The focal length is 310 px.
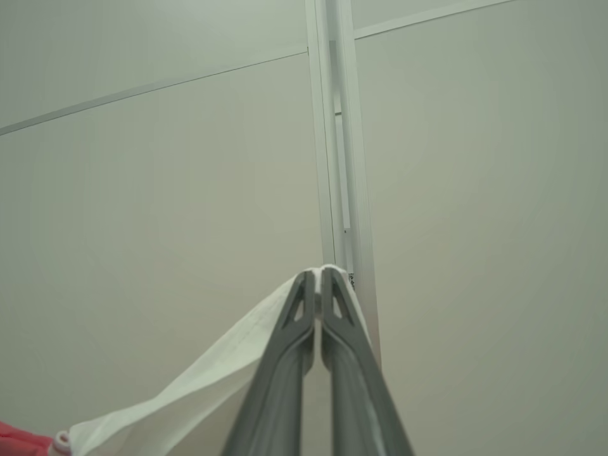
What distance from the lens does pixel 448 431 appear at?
40.1 centimetres

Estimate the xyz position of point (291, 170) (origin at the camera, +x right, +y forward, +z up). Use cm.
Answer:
(-2.2, 55.3, 10.0)

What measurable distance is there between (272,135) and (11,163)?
60.0cm

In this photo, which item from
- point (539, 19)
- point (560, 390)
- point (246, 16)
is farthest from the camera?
point (246, 16)

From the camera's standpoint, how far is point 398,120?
50.3 cm

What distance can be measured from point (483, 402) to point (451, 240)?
228 mm

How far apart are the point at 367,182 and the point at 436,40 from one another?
250mm

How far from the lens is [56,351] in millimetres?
669

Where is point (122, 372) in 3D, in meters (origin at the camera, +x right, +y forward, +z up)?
(-0.363, 0.603, -0.288)

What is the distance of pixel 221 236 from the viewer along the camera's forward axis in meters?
0.580

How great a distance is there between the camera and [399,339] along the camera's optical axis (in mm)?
450

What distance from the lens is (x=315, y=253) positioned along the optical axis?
0.511 meters

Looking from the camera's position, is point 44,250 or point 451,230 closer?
point 451,230

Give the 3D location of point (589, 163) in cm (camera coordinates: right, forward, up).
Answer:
(37.7, 39.3, 8.7)

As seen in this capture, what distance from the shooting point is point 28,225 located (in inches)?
27.31

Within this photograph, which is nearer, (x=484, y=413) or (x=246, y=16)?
(x=484, y=413)

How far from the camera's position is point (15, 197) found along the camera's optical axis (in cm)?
69.2

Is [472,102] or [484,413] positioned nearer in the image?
[484,413]

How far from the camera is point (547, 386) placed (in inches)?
14.56

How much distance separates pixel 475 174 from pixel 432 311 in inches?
8.22

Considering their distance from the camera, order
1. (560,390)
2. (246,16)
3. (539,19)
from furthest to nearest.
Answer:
(246,16)
(539,19)
(560,390)

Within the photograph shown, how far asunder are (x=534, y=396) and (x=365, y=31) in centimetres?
60.3

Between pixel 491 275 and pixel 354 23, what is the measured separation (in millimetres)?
462
